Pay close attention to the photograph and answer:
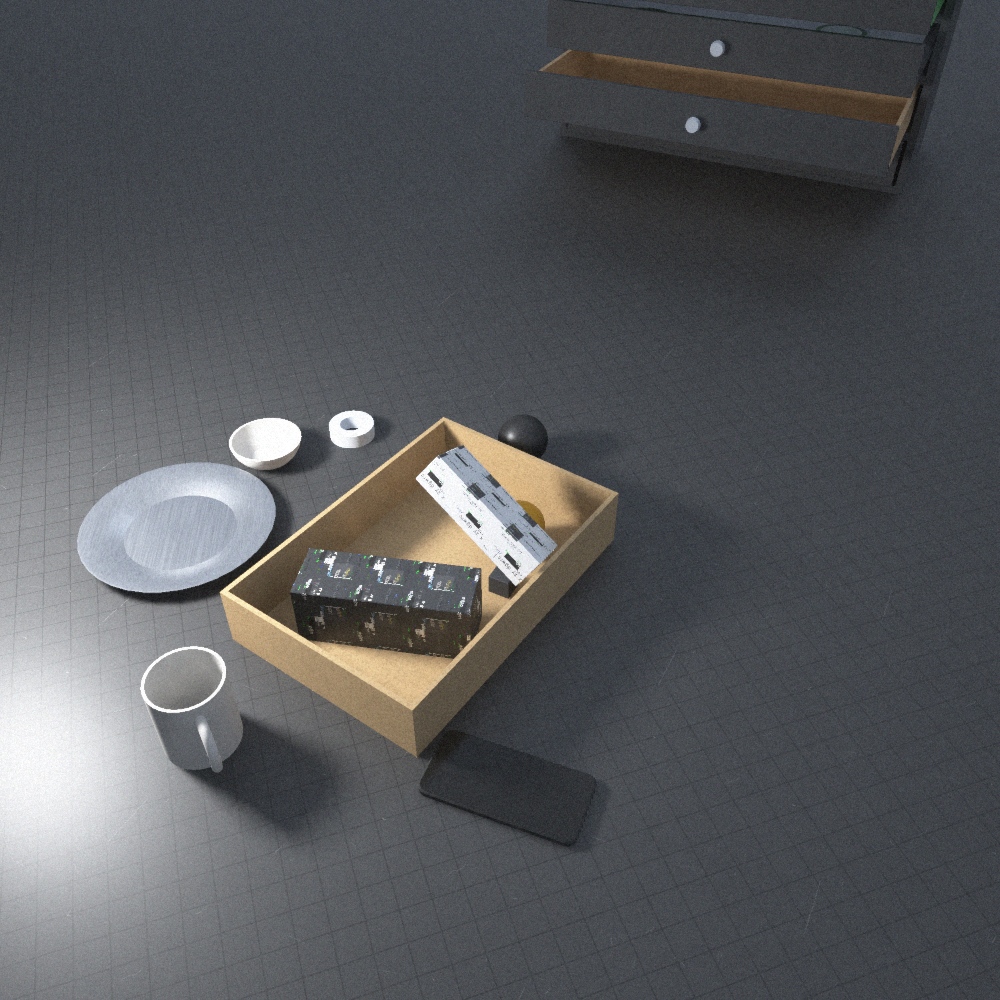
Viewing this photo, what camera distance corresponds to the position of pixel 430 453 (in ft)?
4.039

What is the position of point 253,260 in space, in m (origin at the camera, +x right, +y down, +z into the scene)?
(-0.443, -0.431, 1.720)

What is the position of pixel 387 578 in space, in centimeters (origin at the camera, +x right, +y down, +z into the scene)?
(-11.9, 8.3, 101.1)

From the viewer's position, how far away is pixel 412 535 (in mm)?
1171

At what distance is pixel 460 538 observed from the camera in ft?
3.829

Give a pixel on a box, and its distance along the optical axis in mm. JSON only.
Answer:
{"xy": [387, 603], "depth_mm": 984}

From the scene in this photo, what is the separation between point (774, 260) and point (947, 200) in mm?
476

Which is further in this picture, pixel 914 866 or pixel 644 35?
pixel 644 35

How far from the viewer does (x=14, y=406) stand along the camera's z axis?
54.37 inches

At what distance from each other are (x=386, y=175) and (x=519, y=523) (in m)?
1.214

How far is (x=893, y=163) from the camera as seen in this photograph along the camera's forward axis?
6.211 feet

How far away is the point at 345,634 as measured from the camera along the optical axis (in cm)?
102.7

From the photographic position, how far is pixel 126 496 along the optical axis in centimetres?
121.0

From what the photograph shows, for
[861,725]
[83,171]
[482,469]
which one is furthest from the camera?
[83,171]

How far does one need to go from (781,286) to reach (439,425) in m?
0.755

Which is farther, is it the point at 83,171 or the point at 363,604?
the point at 83,171

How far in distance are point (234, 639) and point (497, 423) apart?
492 millimetres

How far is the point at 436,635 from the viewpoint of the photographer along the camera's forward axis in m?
1.004
